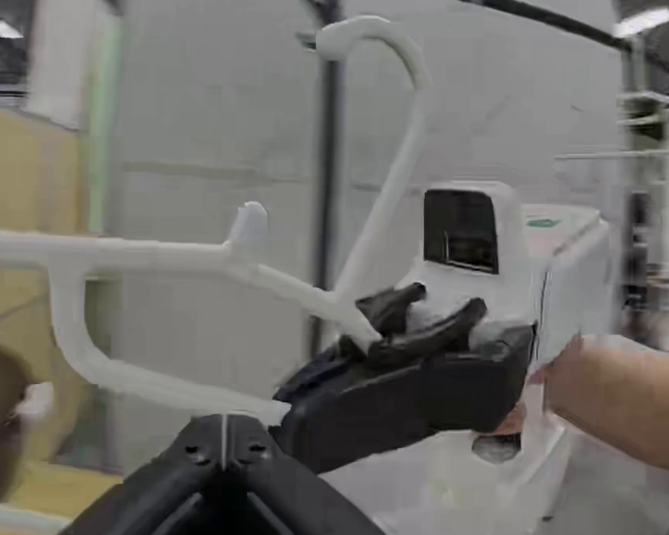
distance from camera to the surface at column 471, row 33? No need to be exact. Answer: 83cm
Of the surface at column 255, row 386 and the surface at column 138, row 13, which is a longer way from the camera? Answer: The surface at column 255, row 386
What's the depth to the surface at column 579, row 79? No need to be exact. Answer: 89cm
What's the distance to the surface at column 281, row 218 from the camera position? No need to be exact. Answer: 86cm
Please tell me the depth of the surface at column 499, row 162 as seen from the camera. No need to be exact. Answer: 89cm
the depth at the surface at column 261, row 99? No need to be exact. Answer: 80cm
